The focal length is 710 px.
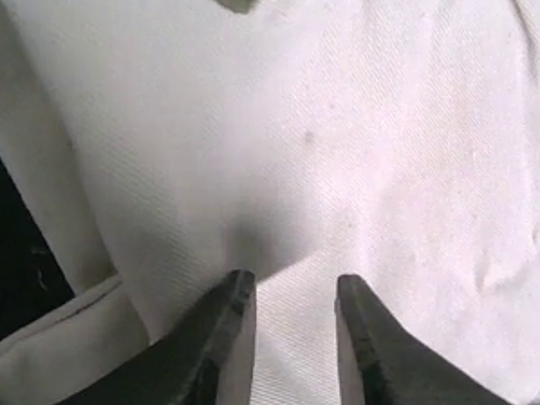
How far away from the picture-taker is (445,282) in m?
0.20

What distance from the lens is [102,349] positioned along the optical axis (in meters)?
0.13

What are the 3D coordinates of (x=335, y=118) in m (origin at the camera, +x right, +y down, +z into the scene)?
(0.014, -0.018, 0.154)

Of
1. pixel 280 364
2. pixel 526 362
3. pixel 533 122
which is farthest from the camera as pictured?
pixel 526 362

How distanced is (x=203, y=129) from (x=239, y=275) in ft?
0.10

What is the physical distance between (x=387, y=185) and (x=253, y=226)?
0.04 m

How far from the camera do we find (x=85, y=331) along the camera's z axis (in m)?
0.13

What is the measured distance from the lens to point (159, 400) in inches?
3.22

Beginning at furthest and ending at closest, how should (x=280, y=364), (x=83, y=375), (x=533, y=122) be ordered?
(x=533, y=122)
(x=280, y=364)
(x=83, y=375)

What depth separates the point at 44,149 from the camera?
0.12 meters

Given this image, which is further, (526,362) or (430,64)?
(526,362)

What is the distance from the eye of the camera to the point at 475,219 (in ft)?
0.65

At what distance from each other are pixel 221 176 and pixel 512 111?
100mm

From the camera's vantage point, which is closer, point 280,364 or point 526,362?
point 280,364

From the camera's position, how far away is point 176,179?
0.422 feet

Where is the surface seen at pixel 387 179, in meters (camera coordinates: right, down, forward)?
(0.029, -0.006, 0.171)

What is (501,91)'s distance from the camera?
191 millimetres

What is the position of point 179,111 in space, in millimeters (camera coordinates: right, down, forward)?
(-16, -16, 127)

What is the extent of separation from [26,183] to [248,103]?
0.143ft

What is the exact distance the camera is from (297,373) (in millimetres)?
163

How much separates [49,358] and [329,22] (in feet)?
0.28

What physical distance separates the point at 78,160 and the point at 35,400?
0.04 metres

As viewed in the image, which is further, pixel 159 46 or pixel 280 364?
pixel 280 364
